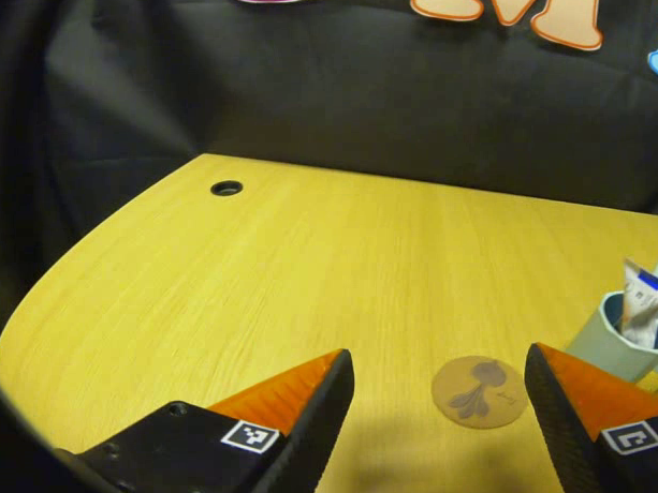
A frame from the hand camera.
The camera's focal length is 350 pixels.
The point at [560, 87] appears at a camera distance of 17 inches.
In this image, the depth of the round brown coaster at pixel [480, 391] is roughly 10 inches.
Between the pale green cup at pixel [612, 347] and the point at [380, 293], the greater distance from the camera belongs to the point at [380, 293].
Between the point at [296, 139] and the wooden table at pixel [275, 278], the nearer to the camera turns out to be the wooden table at pixel [275, 278].
Measured in 3D, the distance from the point at [296, 139] to the round brown coaster at pixel [480, 391] is 21 inches.
The Euclidean distance from the wooden table at pixel [275, 278] to the point at [560, 87] measures 22 inches.
A string stretched from the pale green cup at pixel [612, 347] to the point at [200, 54] would measure 29 inches.
Looking through the camera, the point at [311, 165] is about 25 inches away.
